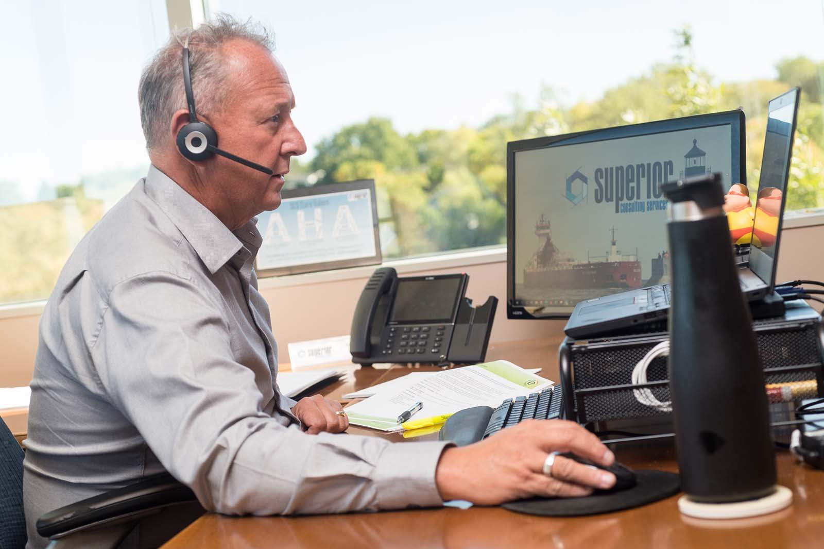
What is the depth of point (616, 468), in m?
0.748
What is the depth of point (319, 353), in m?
2.006
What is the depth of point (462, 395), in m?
1.360
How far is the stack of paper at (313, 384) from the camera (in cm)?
168.8
